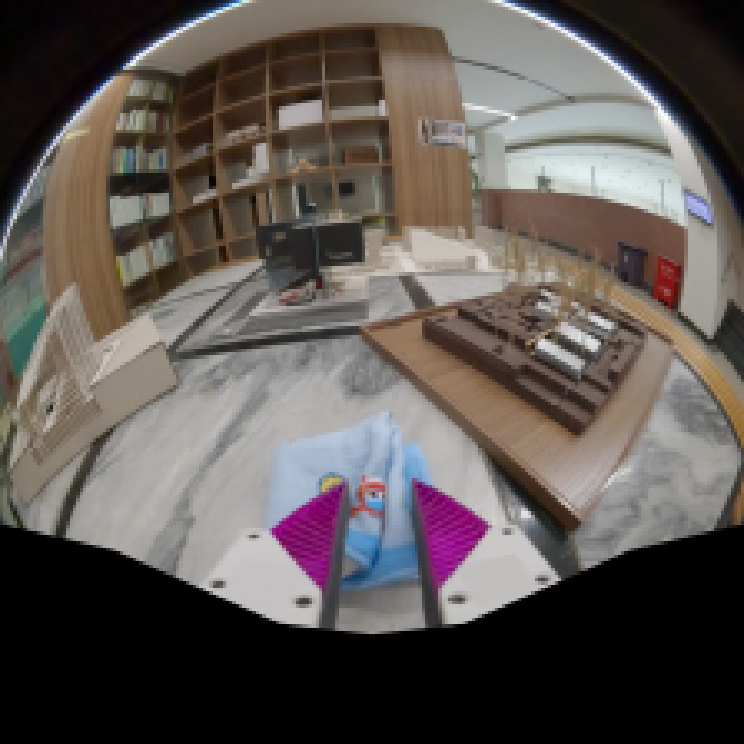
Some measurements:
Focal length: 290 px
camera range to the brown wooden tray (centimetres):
21.8
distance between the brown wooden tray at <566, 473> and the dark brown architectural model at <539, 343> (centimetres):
18.9
